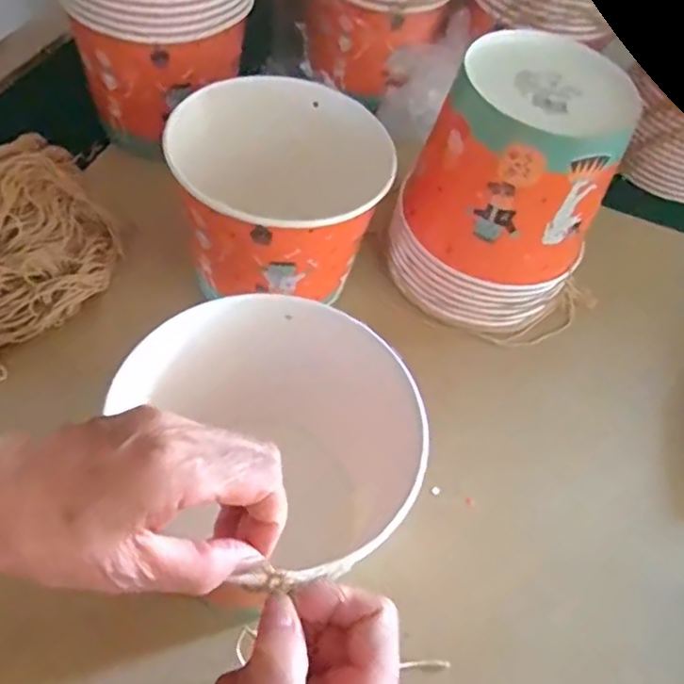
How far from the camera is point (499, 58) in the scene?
46.3 centimetres

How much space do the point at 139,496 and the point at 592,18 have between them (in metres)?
0.621

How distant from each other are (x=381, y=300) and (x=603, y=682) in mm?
325

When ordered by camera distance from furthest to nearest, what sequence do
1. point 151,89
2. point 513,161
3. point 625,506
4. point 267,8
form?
point 267,8 > point 151,89 > point 625,506 > point 513,161

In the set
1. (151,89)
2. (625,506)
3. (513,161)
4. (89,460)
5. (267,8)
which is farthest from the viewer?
(267,8)

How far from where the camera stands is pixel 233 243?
1.441 feet

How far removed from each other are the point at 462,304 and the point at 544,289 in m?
0.068

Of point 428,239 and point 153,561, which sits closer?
point 153,561

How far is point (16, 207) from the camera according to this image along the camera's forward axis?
49.5 centimetres

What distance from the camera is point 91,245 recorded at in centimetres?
51.4

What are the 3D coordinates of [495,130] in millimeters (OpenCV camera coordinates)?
(104, -144, 434)

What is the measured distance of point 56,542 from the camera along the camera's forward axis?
0.229 metres

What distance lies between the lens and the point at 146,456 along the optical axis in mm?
237

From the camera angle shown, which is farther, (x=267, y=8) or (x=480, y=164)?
(x=267, y=8)

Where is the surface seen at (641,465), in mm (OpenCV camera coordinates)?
(234, 97, 498)

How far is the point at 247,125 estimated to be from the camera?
1.550 feet

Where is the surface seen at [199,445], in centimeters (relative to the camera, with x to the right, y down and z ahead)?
(-5.6, 4.1, 25.1)

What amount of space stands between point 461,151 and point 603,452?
0.851 feet

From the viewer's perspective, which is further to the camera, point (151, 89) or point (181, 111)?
point (151, 89)

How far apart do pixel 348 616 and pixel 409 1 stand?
0.564 m

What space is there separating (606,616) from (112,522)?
348 millimetres

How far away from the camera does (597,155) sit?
0.432 m

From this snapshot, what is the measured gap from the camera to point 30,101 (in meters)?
0.803
